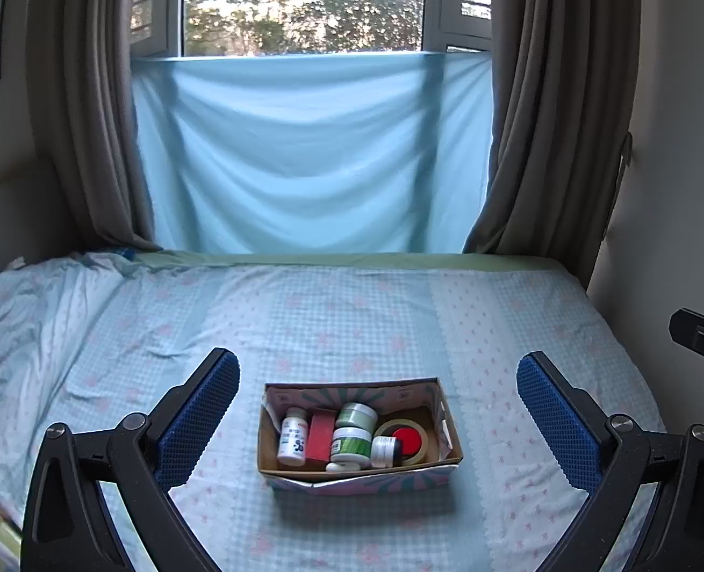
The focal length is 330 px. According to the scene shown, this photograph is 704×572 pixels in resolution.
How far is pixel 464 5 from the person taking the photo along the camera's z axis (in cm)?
71.4

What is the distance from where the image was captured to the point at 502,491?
455 mm

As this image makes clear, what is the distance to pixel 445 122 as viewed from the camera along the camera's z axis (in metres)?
0.948

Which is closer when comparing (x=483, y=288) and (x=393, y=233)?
(x=483, y=288)

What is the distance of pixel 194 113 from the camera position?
3.076 ft

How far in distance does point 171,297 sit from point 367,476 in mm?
733

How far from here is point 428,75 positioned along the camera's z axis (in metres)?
0.862

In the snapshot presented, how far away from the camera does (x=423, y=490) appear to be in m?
0.477

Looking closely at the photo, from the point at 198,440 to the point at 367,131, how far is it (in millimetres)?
1051

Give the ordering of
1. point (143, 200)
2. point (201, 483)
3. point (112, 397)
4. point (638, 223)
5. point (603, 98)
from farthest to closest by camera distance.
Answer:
1. point (143, 200)
2. point (638, 223)
3. point (603, 98)
4. point (112, 397)
5. point (201, 483)

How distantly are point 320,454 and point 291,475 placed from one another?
86 mm

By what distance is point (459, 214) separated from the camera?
1155 millimetres

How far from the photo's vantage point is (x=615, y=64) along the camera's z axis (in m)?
0.571

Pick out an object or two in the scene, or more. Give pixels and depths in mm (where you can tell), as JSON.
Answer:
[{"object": "checked bedsheet", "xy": [487, 333], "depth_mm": 749}, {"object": "red block", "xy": [321, 437], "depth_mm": 528}, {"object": "cardboard box", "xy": [325, 472]}, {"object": "white pill bottle", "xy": [292, 437], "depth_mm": 517}, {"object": "dark-capped bottle", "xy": [386, 452], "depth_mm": 459}, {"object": "tape roll", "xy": [409, 439], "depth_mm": 521}]

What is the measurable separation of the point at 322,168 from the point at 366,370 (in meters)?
0.699

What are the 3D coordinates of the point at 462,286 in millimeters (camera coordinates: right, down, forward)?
(305, 4, 876)

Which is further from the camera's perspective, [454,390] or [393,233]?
[393,233]

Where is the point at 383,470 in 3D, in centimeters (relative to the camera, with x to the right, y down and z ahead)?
(4.0, 27.2, 42.8)
